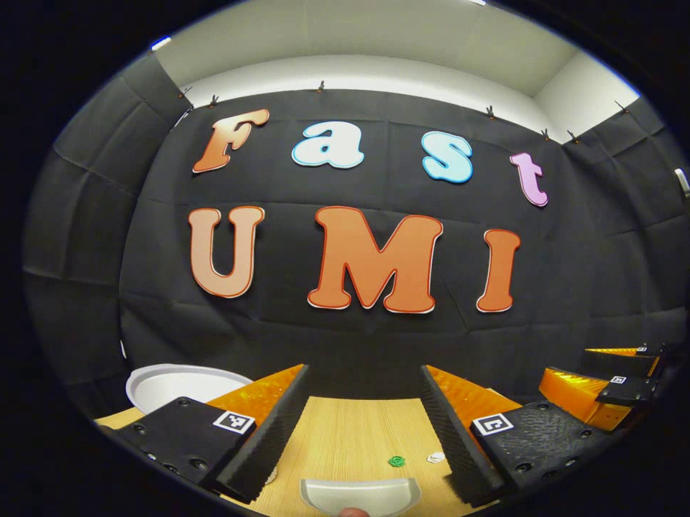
Along the viewing direction, how far away is the spot at pixel [466, 178]? [millimetres] -> 578 mm
How much distance separates the camera from the spot at pixel [536, 181]? [millimetres] -> 585 mm
Camera-wise, the spot at pixel [494, 411] or the spot at pixel [324, 199], which is closer? -> the spot at pixel [494, 411]
Compute the depth of the spot at pixel [535, 257] in camera coordinates. [millimetres] -> 569 mm
